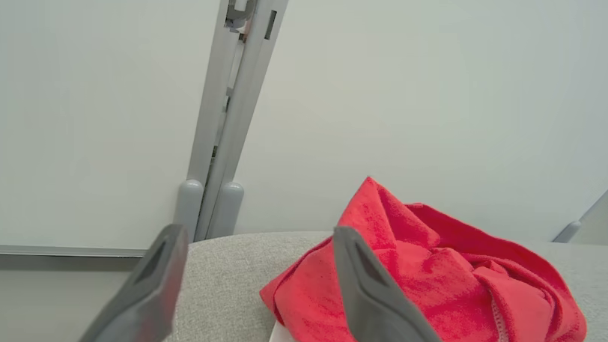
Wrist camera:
Of pixel x=344, y=4 and pixel x=74, y=263, which sits deeper in the scene?
pixel x=74, y=263

Please tell me the depth of pixel x=343, y=41 as seen from the camera. Use centimeters. Just the number.
53.7

What depth would a depth sensor at the camera report for the grey post seen at x=240, y=124, in centimeters? Just the number.
55.2

Nearer to camera: pixel x=257, y=10, or pixel x=427, y=278?
pixel x=427, y=278

Please report the distance between the lens and pixel x=242, y=52. Use centimeters. Just the number.
50.6

how far away is pixel x=179, y=84 from the camera in this shot
Use centimeters. Just the number.
48.4

